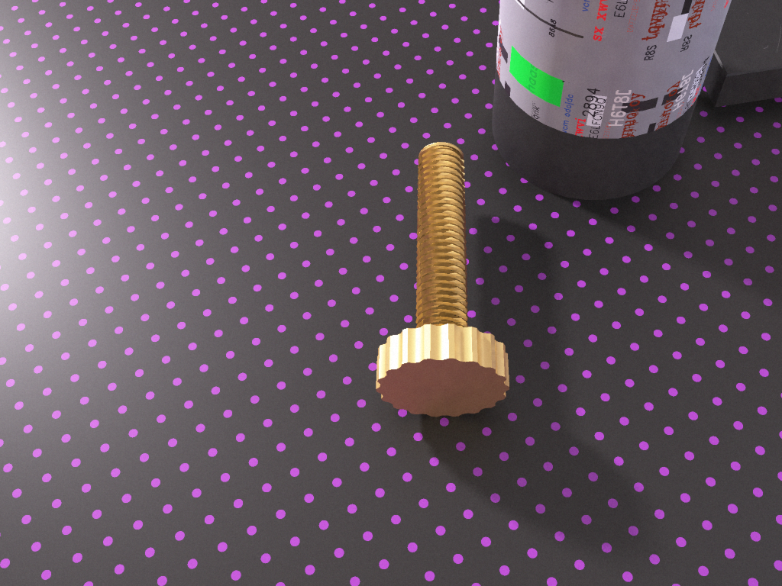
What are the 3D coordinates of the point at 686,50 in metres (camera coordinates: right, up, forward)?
(0.109, 0.089, 0.327)

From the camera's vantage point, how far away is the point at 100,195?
408mm

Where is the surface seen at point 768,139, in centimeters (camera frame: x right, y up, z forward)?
(17.3, 7.0, 40.7)

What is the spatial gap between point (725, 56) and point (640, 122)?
8.7cm

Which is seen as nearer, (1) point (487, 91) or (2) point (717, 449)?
(2) point (717, 449)

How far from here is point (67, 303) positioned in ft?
1.237

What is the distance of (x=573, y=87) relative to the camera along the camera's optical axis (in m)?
0.341

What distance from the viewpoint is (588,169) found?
376 millimetres

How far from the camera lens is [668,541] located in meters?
0.312

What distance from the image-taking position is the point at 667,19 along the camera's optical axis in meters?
0.309

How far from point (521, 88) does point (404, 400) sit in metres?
0.136

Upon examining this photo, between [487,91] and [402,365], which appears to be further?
[487,91]

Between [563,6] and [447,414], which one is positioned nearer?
[563,6]

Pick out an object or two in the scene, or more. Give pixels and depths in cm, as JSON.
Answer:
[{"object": "bolt", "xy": [448, 352], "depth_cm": 30.2}]

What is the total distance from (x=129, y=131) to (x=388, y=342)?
0.194 meters

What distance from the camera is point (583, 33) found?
31.8 cm

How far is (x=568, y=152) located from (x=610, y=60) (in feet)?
0.175

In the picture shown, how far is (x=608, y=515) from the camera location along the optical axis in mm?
318
